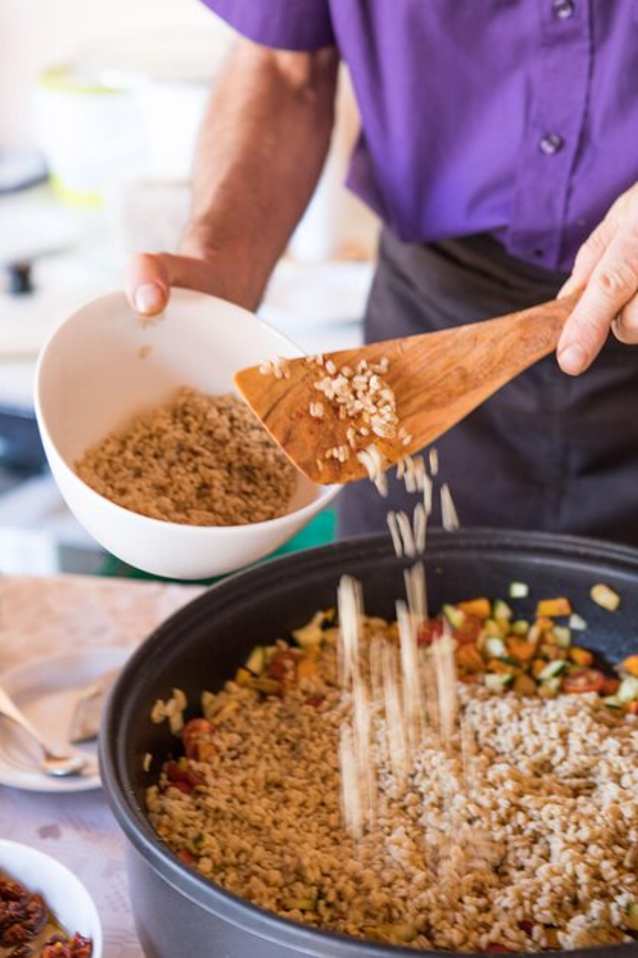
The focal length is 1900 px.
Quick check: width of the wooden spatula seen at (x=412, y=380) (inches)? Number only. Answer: 2.6
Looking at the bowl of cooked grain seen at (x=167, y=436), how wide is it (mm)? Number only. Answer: 181
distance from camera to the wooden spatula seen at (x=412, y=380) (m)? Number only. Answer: 1.134
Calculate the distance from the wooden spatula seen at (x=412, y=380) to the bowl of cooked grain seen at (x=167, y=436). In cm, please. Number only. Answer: 15.1
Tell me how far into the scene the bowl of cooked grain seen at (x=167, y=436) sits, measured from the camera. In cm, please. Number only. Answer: 114.3
